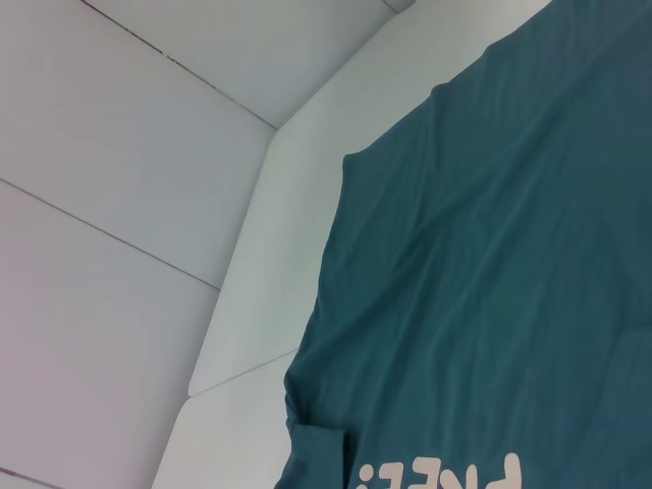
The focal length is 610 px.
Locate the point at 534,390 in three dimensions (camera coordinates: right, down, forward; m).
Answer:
(0.131, 0.093, 0.403)

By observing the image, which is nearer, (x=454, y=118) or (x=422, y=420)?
(x=422, y=420)

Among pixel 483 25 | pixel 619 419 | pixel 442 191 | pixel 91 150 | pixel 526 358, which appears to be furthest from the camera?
pixel 91 150

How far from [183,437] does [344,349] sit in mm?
398

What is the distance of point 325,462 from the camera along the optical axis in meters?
0.548

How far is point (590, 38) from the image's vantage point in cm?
53.4

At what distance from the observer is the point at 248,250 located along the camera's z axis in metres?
1.072

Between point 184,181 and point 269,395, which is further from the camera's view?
point 184,181

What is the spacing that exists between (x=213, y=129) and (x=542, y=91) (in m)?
0.778

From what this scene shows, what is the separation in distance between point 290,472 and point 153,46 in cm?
88.1

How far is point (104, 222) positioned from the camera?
1031mm

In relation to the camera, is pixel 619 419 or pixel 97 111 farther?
pixel 97 111

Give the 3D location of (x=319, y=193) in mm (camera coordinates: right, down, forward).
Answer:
(-19, -81, 914)

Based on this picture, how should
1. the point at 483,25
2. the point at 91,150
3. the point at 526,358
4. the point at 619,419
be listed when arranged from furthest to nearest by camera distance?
the point at 91,150, the point at 483,25, the point at 526,358, the point at 619,419

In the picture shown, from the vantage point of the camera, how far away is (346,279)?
0.698m

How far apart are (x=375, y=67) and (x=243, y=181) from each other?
37.1 centimetres

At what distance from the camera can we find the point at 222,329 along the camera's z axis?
3.230ft

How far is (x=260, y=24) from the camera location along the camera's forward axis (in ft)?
3.572

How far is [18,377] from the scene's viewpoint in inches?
34.98

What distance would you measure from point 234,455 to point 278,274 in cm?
26.5

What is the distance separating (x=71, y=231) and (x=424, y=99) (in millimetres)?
601

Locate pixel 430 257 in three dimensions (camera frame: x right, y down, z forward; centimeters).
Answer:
(9.2, 0.9, 57.9)

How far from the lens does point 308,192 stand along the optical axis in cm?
96.0
